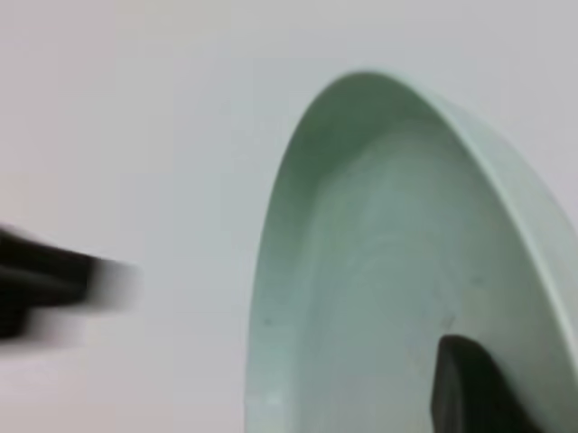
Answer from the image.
Looking through the camera, point x=196, y=100 is about 21.8 inches away.
In camera coordinates, point x=103, y=116 has a depth of 22.7 inches.
Point x=57, y=389 is at a depth of 24.3 inches.
Out of point x=74, y=343 and point x=462, y=71, closest to the camera is point x=462, y=71.
In camera coordinates, point x=69, y=226 has a depth of 22.7 inches.
